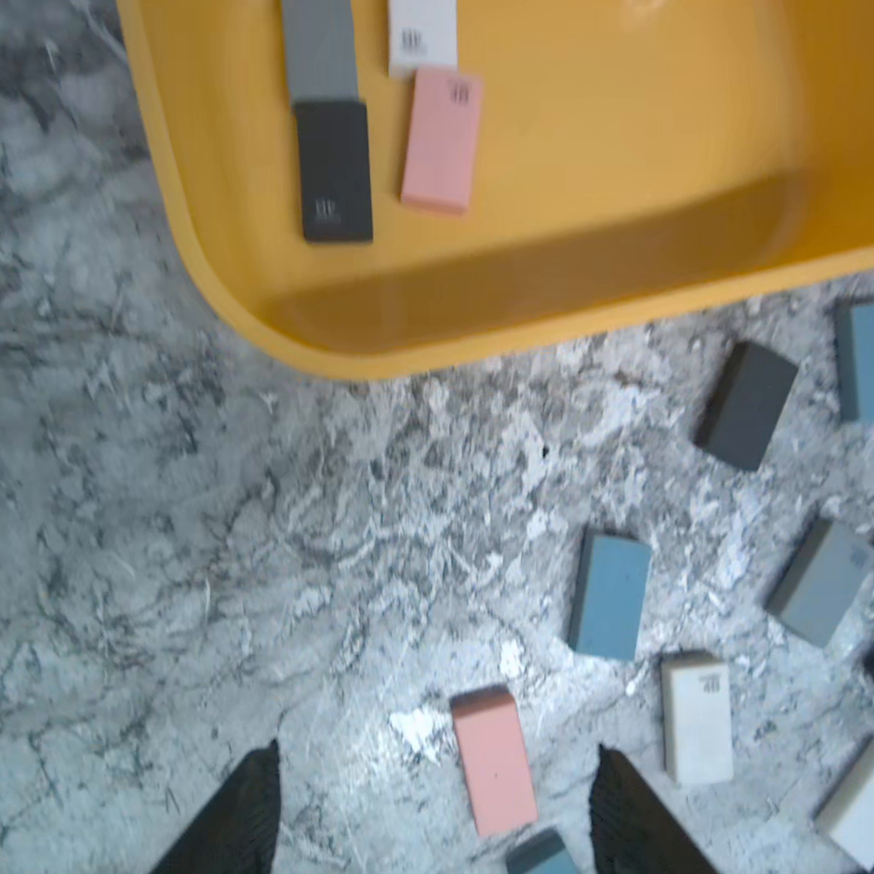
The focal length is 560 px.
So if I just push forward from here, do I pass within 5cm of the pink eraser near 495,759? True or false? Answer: False
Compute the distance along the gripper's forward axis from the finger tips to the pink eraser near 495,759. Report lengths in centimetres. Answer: Around 7.8cm
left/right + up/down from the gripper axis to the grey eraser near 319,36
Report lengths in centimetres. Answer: 3.7cm to the left, 12.5cm up
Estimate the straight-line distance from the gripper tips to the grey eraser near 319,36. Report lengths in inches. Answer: Around 8.6in
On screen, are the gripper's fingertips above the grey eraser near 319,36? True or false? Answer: False
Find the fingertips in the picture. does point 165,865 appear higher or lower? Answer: Lower
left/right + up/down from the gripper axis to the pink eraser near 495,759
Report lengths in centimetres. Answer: 2.7cm to the right, 10.0cm down
